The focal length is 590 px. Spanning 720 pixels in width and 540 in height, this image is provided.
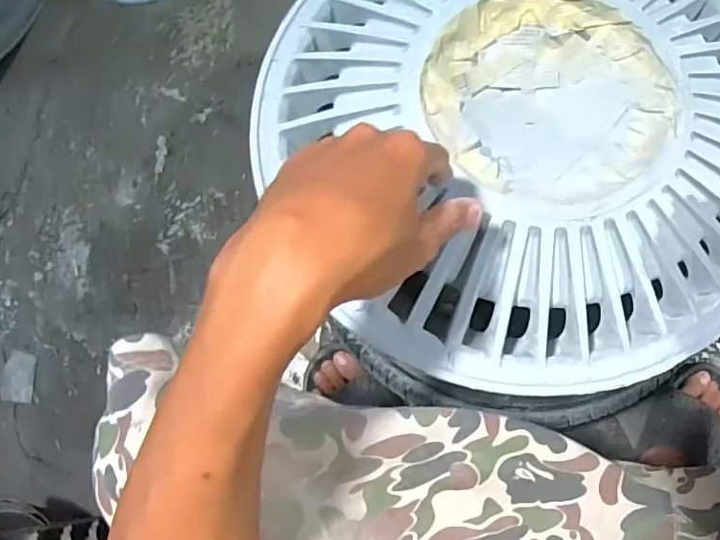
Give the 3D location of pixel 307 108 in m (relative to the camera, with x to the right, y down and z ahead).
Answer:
(-0.048, -0.128, 0.460)

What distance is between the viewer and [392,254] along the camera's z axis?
24.4cm

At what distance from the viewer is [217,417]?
8.68 inches

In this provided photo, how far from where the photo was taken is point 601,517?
37.8 centimetres

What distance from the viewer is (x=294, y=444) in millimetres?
326

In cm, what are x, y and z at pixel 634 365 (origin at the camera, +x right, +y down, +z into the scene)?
(18.7, 6.3, 36.6)

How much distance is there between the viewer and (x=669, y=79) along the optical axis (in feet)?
1.265

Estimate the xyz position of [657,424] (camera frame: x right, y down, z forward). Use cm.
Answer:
(36.5, 18.8, 63.9)

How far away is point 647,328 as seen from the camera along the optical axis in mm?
385

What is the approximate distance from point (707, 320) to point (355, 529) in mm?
287

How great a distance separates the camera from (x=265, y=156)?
431mm

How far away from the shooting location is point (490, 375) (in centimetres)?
37.9

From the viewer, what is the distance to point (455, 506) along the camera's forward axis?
1.269 feet
